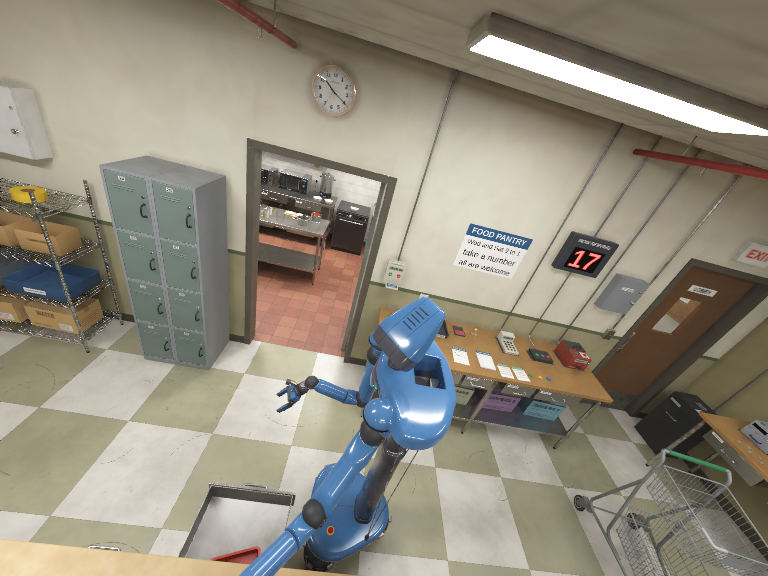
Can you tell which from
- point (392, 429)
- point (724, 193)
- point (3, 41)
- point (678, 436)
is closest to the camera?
point (392, 429)

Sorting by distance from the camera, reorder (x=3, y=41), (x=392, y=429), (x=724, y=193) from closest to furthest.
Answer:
(x=392, y=429) → (x=3, y=41) → (x=724, y=193)

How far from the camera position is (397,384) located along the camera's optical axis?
1.212 m

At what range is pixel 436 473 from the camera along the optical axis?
8.604ft

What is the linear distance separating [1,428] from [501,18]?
3.795m

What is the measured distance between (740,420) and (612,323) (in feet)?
4.794

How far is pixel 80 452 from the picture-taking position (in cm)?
211.0

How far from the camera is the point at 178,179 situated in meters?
2.055

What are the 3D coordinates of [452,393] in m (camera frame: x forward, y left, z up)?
(1.255, -0.290, -0.447)

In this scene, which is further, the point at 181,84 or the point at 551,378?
the point at 551,378

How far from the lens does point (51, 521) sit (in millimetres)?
1791

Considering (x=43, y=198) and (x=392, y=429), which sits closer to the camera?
(x=392, y=429)

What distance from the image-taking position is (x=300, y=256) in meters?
4.762

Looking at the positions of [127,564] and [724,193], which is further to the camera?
[724,193]

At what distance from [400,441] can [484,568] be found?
1935mm

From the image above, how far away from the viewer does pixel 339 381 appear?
3.197m

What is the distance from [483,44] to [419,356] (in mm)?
1164

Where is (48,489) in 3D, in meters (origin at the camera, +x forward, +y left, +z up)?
(1.906, 2.157, -1.296)

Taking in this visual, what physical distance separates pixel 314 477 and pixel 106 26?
135.98 inches

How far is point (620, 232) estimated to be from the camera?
2.601 m

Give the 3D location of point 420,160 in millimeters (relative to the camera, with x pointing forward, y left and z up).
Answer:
(2314, -285, 995)

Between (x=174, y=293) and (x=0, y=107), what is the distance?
5.302 feet

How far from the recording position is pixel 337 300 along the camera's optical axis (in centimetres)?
443.6
